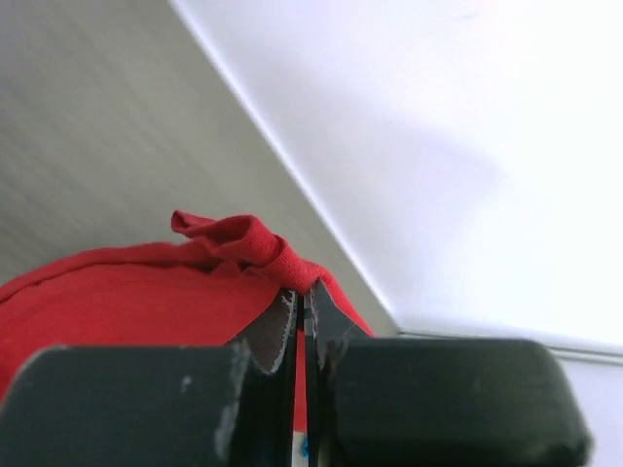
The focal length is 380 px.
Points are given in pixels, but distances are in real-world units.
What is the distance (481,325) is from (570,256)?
0.340m

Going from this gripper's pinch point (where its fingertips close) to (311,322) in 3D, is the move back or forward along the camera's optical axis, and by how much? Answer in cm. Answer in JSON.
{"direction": "back", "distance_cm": 5.3}

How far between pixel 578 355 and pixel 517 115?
0.655m

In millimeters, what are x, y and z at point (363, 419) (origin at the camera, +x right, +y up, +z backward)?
(4, -15, -30)

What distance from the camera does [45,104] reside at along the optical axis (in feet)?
1.443

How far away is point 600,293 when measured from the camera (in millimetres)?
728

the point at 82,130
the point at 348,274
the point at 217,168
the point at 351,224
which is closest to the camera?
the point at 82,130

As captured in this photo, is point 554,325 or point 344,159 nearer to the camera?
point 344,159

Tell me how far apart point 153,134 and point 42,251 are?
0.216 meters

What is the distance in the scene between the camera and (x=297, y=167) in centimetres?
76.4

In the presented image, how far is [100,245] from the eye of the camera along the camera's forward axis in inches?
18.71

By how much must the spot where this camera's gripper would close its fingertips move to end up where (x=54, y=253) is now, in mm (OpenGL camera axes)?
(-293, -2, -286)

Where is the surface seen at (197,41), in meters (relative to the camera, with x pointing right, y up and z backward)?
(-0.188, 0.316, -0.617)

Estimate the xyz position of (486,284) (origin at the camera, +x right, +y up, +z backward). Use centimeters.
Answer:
(38.1, -10.7, -83.4)

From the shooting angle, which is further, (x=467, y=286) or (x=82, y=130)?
(x=467, y=286)

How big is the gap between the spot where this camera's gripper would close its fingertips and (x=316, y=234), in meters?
0.686

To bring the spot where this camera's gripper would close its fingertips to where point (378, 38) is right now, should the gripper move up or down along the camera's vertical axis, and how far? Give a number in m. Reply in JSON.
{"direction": "up", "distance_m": 0.288}

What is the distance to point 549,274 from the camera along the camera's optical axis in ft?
2.434

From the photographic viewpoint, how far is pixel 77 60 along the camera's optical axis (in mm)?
472

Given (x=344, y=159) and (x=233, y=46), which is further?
(x=344, y=159)

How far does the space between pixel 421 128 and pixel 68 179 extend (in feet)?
1.631

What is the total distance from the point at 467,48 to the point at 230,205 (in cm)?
42.1

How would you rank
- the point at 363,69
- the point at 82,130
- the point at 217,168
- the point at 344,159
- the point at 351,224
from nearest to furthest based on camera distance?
the point at 82,130, the point at 363,69, the point at 217,168, the point at 344,159, the point at 351,224

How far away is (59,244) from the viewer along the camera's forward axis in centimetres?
44.0

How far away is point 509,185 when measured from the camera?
622mm

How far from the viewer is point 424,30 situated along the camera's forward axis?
49.1cm

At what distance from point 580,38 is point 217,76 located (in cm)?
51.8
